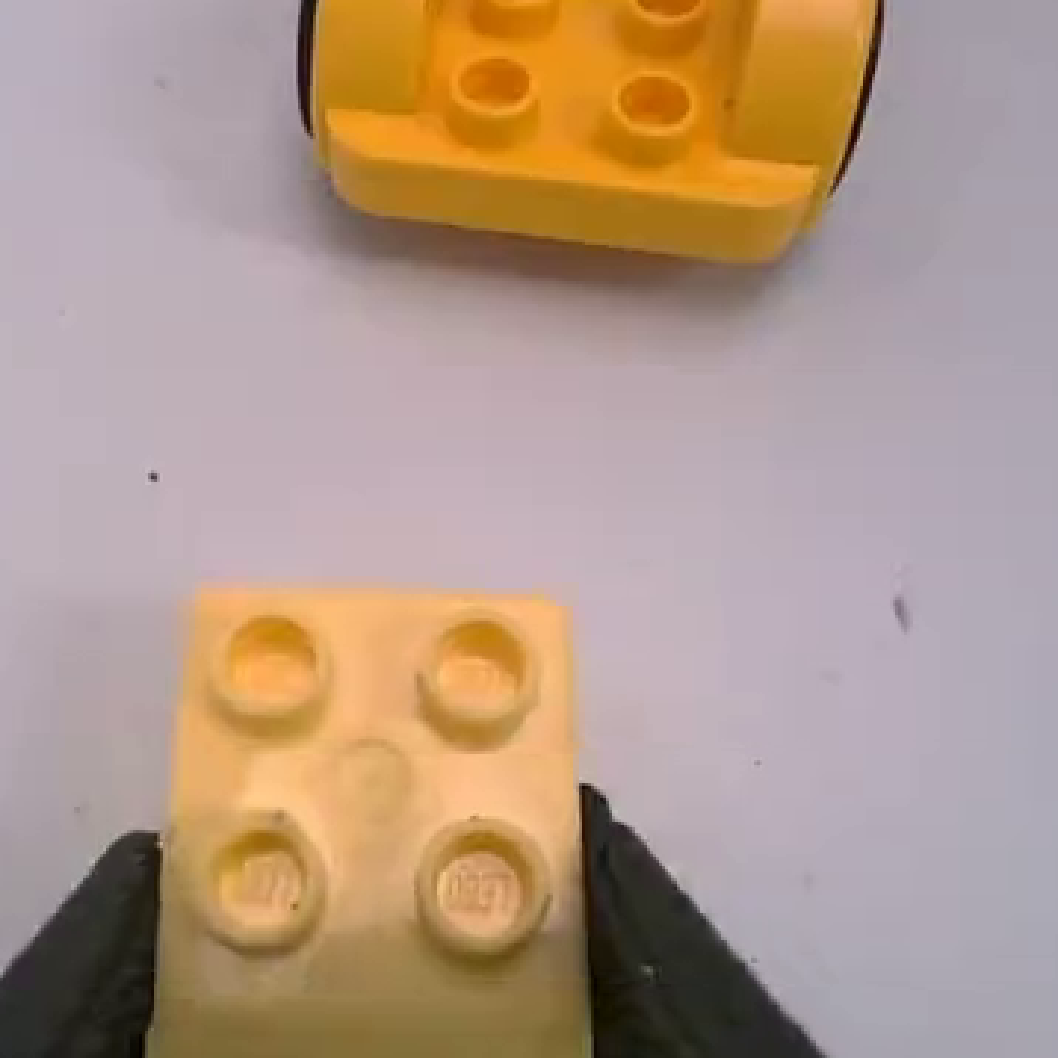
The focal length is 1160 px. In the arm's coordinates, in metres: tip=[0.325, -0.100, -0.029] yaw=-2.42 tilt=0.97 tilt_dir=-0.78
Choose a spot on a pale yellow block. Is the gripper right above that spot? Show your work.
Pale yellow block: at (373, 879)
Going straight down, the gripper lands at: (374, 893)
Offset right in the picture ≈ 0.001 m
Offset up in the picture ≈ 0.000 m
Picture right, in the arm's axes = (cos(yaw), sin(yaw)) = (cos(-2.42), sin(-2.42)) = (-0.751, -0.661)
Picture up, in the arm's axes = (-sin(yaw), cos(yaw)) = (0.661, -0.751)
Move = offset right × picture right + offset up × picture up = 0.001 × (-0.751, -0.661) + 0.000 × (0.661, -0.751) = (-0.001, -0.001) m
Target = tip + move = (0.325, -0.100) + (-0.001, -0.001) = (0.324, -0.101) m
Distance to move = √((-0.001)² + (-0.001)²) = 0.001 m
Lined up (within 0.02 m)? 0.001 < 0.02, so yes
